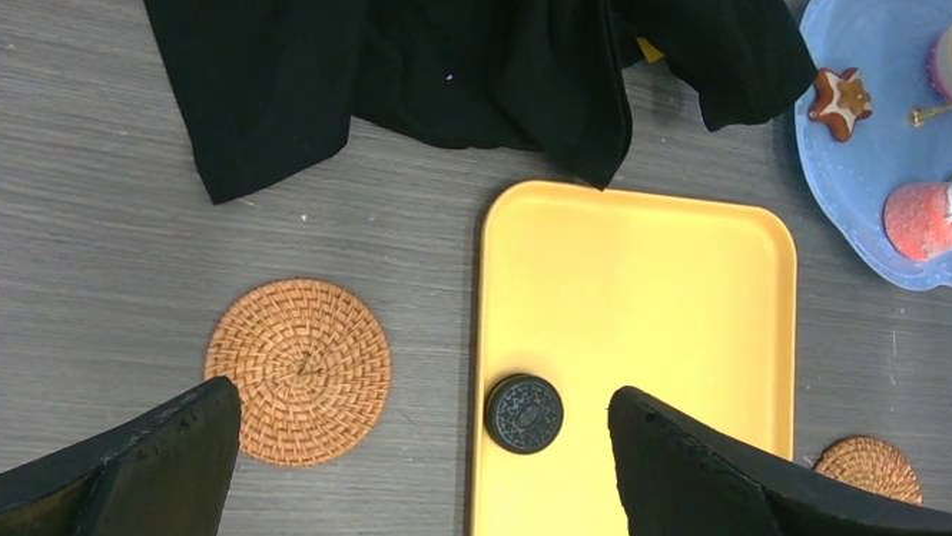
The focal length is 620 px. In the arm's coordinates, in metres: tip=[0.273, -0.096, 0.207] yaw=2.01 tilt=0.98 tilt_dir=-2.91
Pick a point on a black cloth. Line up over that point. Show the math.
Black cloth: at (474, 60)
Going straight down, the gripper lands at: (322, 384)
Gap right in the image ≈ 0.075 m
Gap up in the image ≈ 0.175 m
Image right, in the arm's axes = (cos(yaw), sin(yaw)) = (cos(2.01), sin(2.01)) = (-0.425, 0.905)
Image up, in the arm's axes = (-sin(yaw), cos(yaw)) = (-0.905, -0.425)
Move = gap right × image right + gap up × image up = 0.075 × (-0.425, 0.905) + 0.175 × (-0.905, -0.425) = (-0.190, -0.006) m
Goal = tip + move = (0.273, -0.096) + (-0.190, -0.006) = (0.083, -0.102) m
Distance to move = √((-0.190)² + (-0.006)²) = 0.190 m
Lined up before the move (within 0.02 m)? 0.190 ≥ 0.02, so no
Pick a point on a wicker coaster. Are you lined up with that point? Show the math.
Wicker coaster: at (298, 348)
Going straight down, the gripper lands at: (322, 384)
Gap right in the image ≈ -0.013 m
Gap up in the image ≈ 0.018 m
Image right, in the arm's axes = (cos(yaw), sin(yaw)) = (cos(2.01), sin(2.01)) = (-0.425, 0.905)
Image up, in the arm's axes = (-sin(yaw), cos(yaw)) = (-0.905, -0.425)
Move = gap right × image right + gap up × image up = -0.013 × (-0.425, 0.905) + 0.018 × (-0.905, -0.425) = (-0.011, -0.019) m
Goal = tip + move = (0.273, -0.096) + (-0.011, -0.019) = (0.262, -0.115) m
Distance to move = √((-0.011)² + (-0.019)²) = 0.022 m
Lined up (within 0.02 m)? 0.022 ≥ 0.02, so no
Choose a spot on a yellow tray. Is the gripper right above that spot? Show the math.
Yellow tray: at (634, 290)
Going straight down, the gripper lands at: (322, 384)
Gap right in the image ≈ 0.191 m
Gap up in the image ≈ 0.056 m
Image right, in the arm's axes = (cos(yaw), sin(yaw)) = (cos(2.01), sin(2.01)) = (-0.425, 0.905)
Image up, in the arm's axes = (-sin(yaw), cos(yaw)) = (-0.905, -0.425)
Move = gap right × image right + gap up × image up = 0.191 × (-0.425, 0.905) + 0.056 × (-0.905, -0.425) = (-0.132, 0.149) m
Goal = tip + move = (0.273, -0.096) + (-0.132, 0.149) = (0.141, 0.053) m
Distance to move = √((-0.132)² + 0.149²) = 0.199 m
Lined up (within 0.02 m)? 0.199 ≥ 0.02, so no
